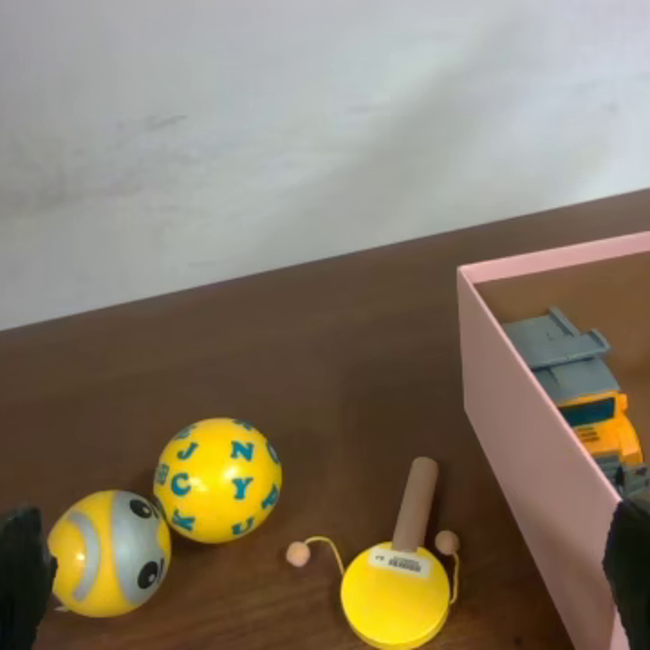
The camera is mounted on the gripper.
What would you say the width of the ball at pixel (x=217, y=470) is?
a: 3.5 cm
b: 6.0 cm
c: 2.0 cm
b
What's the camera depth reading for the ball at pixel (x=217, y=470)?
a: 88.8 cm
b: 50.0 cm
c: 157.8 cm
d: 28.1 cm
d
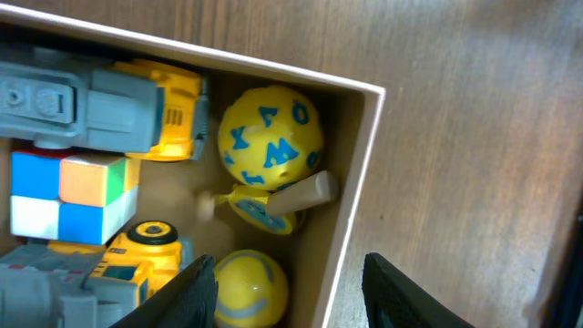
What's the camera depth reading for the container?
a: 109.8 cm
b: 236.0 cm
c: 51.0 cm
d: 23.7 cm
d
